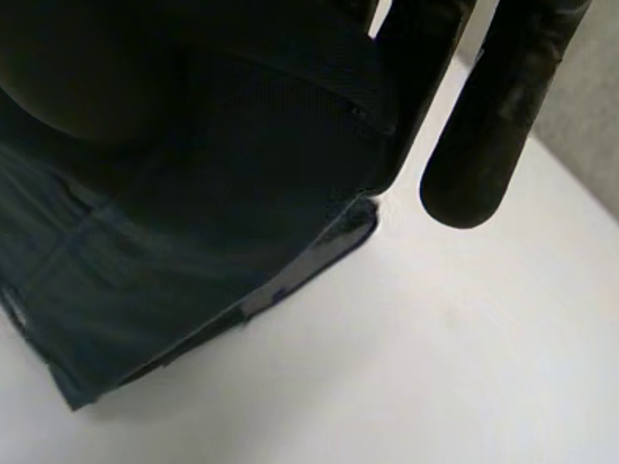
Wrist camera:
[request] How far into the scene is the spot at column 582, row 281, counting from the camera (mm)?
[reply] 540
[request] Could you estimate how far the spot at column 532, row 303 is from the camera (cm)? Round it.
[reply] 47
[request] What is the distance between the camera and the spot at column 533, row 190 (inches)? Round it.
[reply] 24
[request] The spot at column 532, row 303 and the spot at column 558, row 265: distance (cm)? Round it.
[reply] 8
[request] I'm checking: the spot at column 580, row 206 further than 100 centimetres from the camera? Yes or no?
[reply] no
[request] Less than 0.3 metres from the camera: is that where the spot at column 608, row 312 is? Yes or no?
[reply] no
